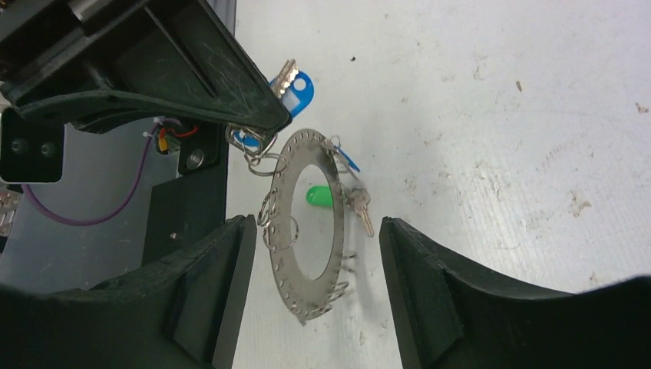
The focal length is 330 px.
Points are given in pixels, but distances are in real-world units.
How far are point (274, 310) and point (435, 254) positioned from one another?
10.91 inches

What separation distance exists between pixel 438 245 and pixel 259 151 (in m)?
0.102

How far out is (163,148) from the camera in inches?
19.84

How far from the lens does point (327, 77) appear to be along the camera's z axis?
1.404ft

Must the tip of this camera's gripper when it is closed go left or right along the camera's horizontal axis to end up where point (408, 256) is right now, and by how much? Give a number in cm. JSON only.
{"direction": "right", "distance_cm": 2.9}

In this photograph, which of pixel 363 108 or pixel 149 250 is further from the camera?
pixel 149 250

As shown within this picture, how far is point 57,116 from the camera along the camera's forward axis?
6.28 inches

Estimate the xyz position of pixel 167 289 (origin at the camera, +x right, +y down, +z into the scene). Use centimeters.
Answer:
(-3.3, 2.2, 6.9)

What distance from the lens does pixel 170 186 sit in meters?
0.473

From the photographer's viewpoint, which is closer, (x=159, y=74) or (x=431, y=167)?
(x=159, y=74)

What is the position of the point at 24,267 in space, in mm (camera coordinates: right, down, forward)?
(-503, 140, 555)

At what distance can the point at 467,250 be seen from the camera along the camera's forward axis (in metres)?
0.283

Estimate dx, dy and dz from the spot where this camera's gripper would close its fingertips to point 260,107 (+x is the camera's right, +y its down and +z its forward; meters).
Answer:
(-0.027, -0.055, 0.012)

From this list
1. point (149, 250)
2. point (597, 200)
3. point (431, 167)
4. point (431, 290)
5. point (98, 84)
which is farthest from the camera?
point (149, 250)

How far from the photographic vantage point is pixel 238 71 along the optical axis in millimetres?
161

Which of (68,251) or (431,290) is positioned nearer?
(431,290)

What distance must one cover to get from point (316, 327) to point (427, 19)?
365mm

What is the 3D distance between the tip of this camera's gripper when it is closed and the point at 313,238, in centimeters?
20.4

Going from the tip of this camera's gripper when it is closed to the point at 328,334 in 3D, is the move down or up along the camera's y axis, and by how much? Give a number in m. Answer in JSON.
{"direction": "down", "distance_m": 0.120}

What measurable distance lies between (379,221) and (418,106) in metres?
0.131

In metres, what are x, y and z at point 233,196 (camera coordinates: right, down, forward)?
(-0.112, 0.016, 0.420)

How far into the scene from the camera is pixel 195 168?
458mm

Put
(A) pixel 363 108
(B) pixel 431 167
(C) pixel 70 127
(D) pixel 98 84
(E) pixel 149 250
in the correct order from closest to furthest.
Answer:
(D) pixel 98 84 < (B) pixel 431 167 < (A) pixel 363 108 < (E) pixel 149 250 < (C) pixel 70 127

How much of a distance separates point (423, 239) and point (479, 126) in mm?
249

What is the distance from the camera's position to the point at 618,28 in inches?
11.75

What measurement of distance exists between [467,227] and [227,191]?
0.938 feet

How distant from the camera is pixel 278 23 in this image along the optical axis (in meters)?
0.517
